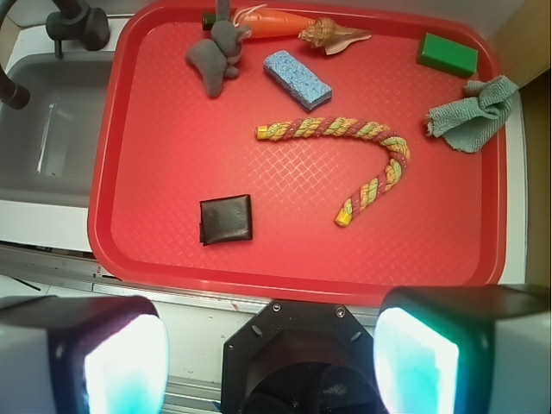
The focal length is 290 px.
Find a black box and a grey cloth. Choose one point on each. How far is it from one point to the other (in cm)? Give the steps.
Black box: at (227, 220), depth ~ 26.4 cm
Grey cloth: at (471, 112), depth ~ 24.8 cm
Offset across the image ~ 24.6 cm
Depth offset = 26.4 - 24.8 = 1.6 cm
Straight-line distance = sqrt(offset across the image**2 + depth offset**2) = sqrt(24.6**2 + 1.6**2) = 24.7 cm
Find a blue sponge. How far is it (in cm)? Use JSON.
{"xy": [297, 78], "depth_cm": 28.2}
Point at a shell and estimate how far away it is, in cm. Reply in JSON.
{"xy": [331, 37], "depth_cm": 28.3}
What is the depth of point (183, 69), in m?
0.304
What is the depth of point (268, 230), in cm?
28.6
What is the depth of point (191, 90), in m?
0.301
